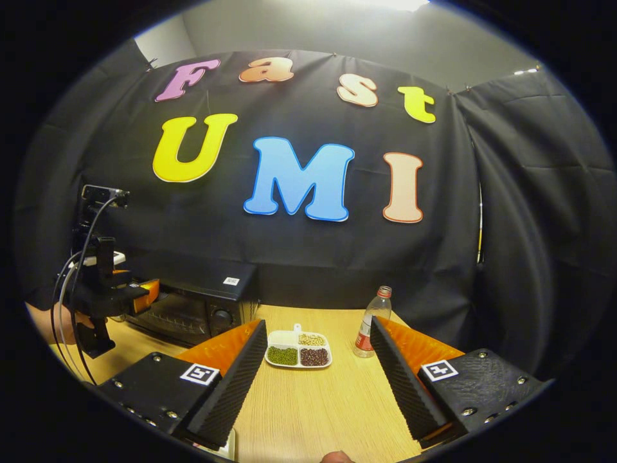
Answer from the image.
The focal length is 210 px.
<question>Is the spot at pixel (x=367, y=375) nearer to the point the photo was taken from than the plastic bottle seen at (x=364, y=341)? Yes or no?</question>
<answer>yes</answer>
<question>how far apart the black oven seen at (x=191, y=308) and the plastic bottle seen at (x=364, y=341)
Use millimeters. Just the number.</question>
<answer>378</answer>
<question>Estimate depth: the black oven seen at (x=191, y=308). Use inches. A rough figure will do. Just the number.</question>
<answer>13</answer>
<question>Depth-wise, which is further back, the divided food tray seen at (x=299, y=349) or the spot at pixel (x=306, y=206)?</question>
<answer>spot at pixel (x=306, y=206)</answer>
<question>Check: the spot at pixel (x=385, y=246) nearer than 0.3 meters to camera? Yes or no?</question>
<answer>no</answer>
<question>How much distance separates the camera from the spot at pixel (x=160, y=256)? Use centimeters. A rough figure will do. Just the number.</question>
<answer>47</answer>
